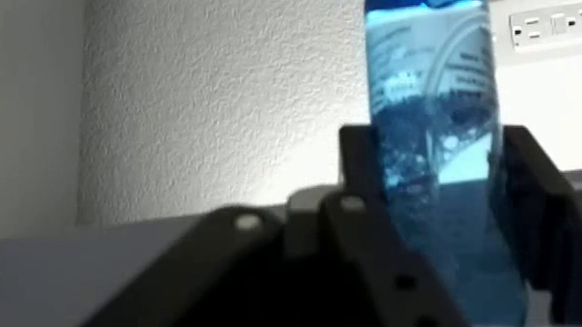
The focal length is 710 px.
1.3 meters — is pixel (311, 26) closer than that to the camera? True or false?
Answer: true
0.3 meters — is the white wall outlet near (556, 28) closer than that to the camera? True or false?
Answer: false
0.24 meters — is the slim translucent blue plastic bottle near (432, 63) closer than that to the camera? True or false?
Answer: true
0.4 meters — is pixel (95, 145) closer than that to the camera? True or false?
Answer: false
0.29 meters — is pixel (263, 48) closer than that to the camera? True or false?
Answer: false
